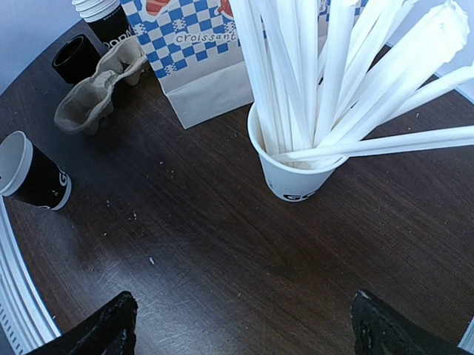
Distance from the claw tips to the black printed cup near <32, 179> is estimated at 29.5 centimetres.
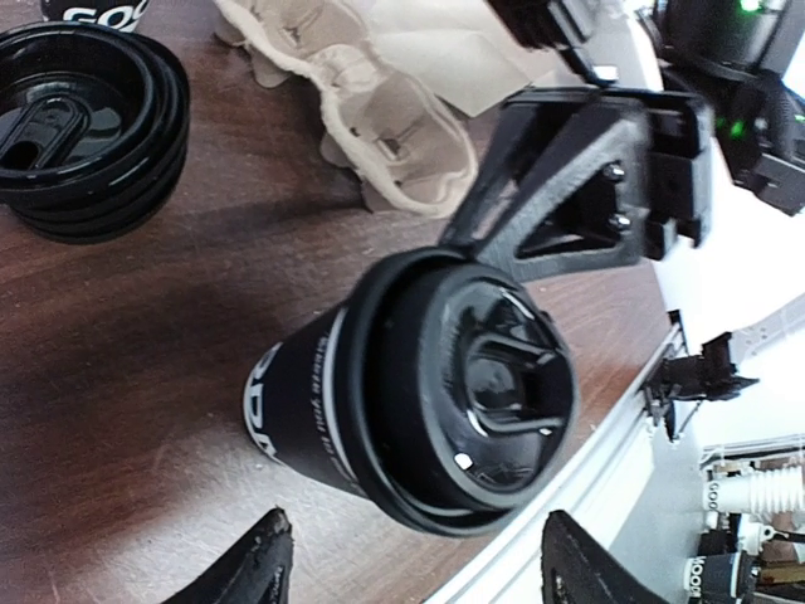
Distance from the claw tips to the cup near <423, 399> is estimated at 3.4 centimetres.
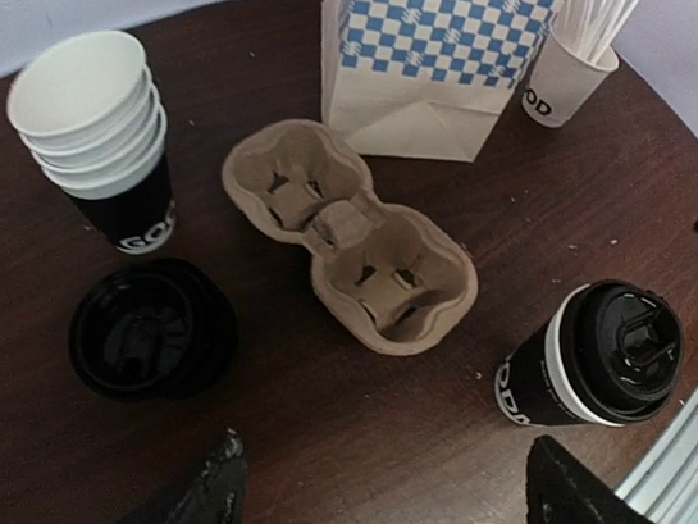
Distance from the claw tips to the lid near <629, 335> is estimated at 18.4 centimetres.
